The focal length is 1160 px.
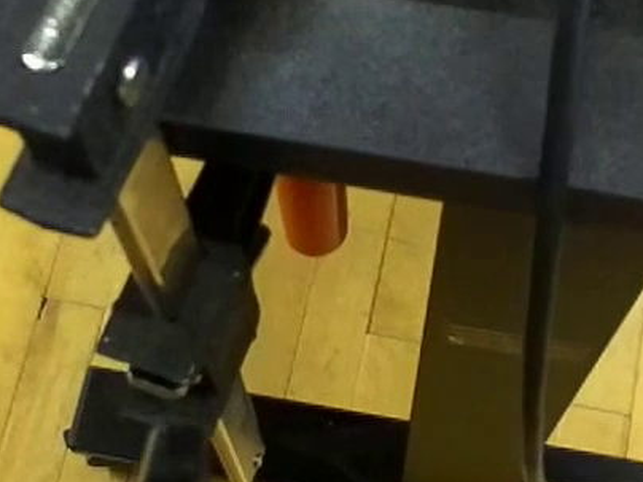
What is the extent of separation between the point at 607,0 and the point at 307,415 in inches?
28.50

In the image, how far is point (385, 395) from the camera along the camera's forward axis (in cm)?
100.0

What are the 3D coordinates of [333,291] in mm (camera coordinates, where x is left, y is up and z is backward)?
(-10, -47, -1041)

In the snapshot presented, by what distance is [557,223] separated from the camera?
0.666ft

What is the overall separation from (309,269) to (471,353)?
513mm

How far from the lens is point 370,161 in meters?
0.209

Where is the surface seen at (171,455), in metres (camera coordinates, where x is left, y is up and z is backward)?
(0.019, -0.027, -0.141)

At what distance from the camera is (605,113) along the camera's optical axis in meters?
0.209

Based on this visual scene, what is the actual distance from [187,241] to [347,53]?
2.16 inches

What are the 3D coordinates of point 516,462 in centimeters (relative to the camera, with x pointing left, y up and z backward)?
(-12.3, -14.0, -72.5)

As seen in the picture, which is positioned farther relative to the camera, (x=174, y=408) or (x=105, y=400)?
(x=105, y=400)

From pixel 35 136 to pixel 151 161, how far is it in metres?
0.047

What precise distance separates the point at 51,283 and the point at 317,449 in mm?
306

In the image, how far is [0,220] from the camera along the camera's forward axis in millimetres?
1075

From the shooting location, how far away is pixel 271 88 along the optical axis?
0.697ft

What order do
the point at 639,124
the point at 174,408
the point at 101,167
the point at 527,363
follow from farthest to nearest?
the point at 174,408, the point at 527,363, the point at 639,124, the point at 101,167

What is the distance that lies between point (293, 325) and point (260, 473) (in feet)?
0.542

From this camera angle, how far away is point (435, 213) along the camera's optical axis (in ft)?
3.514

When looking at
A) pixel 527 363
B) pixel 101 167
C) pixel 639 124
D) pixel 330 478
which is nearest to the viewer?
pixel 101 167

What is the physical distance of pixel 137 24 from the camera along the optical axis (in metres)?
0.171

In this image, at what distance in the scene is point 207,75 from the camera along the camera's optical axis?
8.42 inches

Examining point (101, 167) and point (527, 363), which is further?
point (527, 363)
